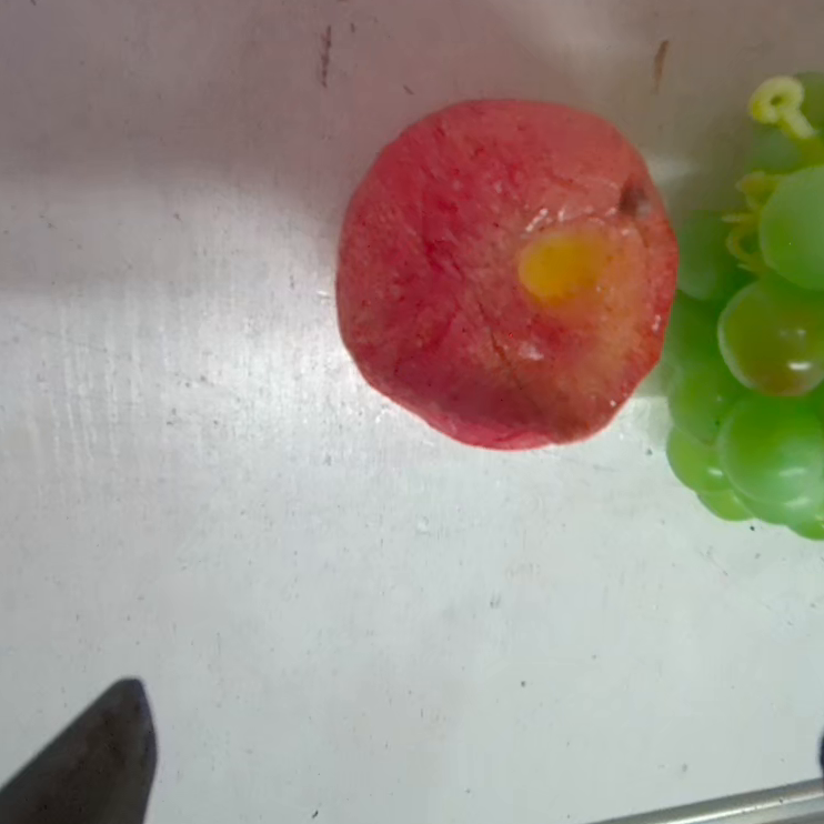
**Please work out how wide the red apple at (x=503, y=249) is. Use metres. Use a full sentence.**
The real-world width of the red apple at (x=503, y=249) is close to 0.054 metres.

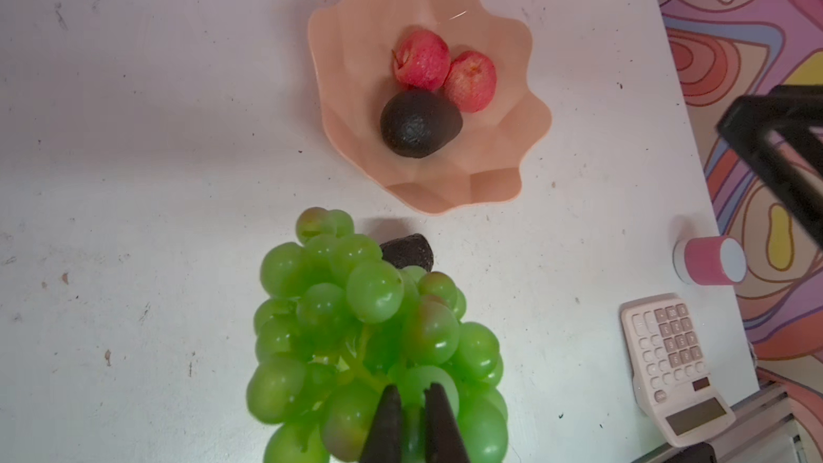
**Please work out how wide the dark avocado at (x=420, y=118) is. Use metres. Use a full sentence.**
The real-world width of the dark avocado at (x=420, y=118) is close to 0.074 metres.

